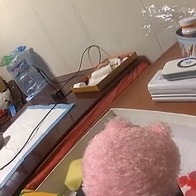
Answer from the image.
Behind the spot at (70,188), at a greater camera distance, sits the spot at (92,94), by 50.5 cm.
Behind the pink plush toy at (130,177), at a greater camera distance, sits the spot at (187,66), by 19.7 cm.
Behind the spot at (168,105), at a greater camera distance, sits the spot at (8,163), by 32.9 cm.
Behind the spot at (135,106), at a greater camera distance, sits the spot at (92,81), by 44.5 cm.
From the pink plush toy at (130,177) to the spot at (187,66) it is 25.4 cm.
